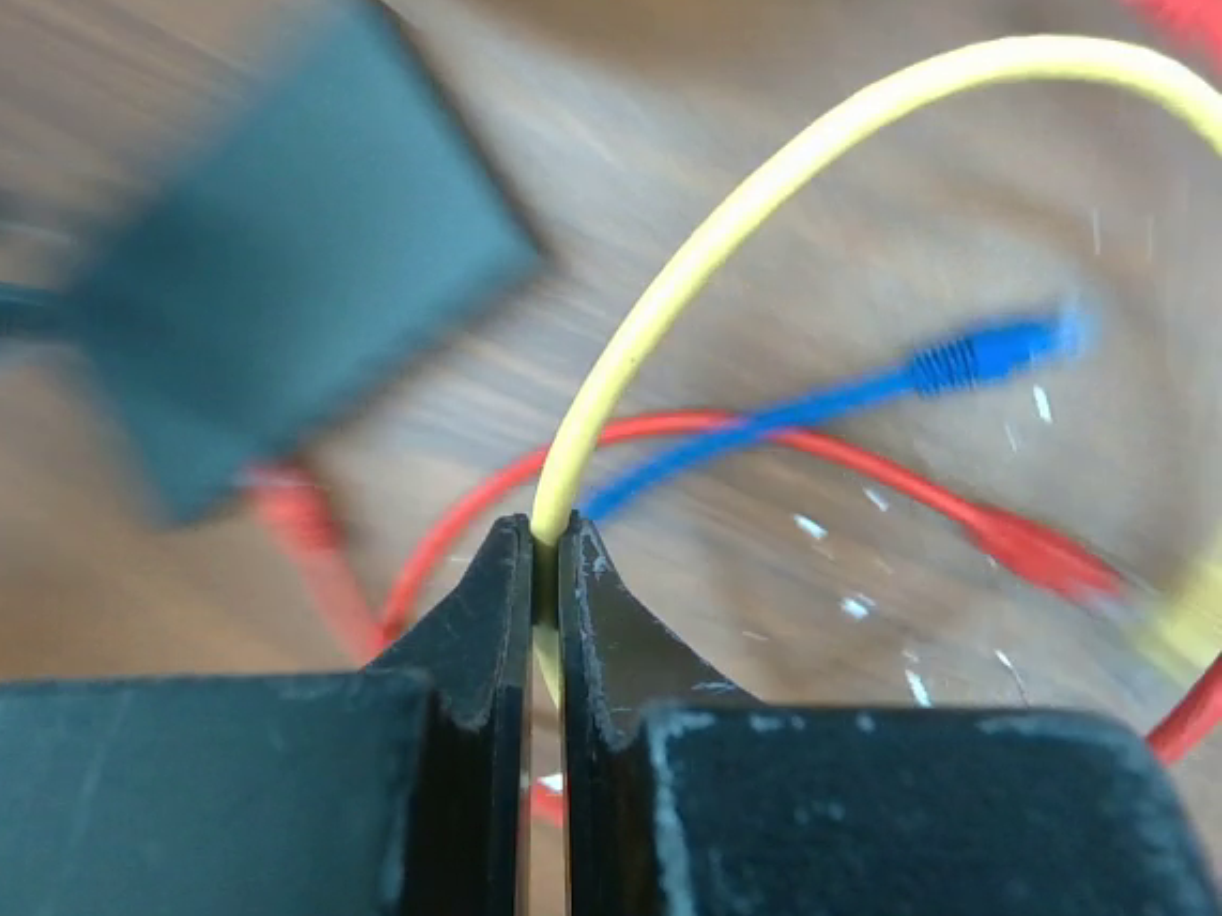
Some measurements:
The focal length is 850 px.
- How long is the red plug at pixel (1034, 551), measured along its longest visible side? No need to be exact.
- About 4 cm, I think.
- The red plug at pixel (1034, 551) is how far from the camera? No need to be exact.
- About 22 cm.
